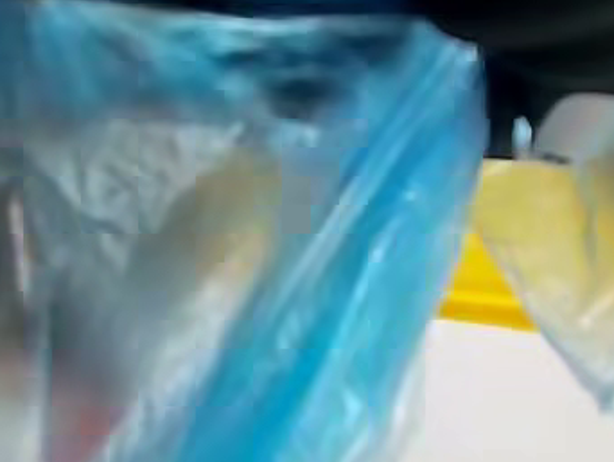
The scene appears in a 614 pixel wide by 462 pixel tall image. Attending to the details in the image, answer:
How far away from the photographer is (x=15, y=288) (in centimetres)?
7.0

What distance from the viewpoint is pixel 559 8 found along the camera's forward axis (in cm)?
5.8

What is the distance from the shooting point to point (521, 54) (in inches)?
2.60

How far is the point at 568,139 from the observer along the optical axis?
82mm

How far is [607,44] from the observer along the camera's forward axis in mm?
61
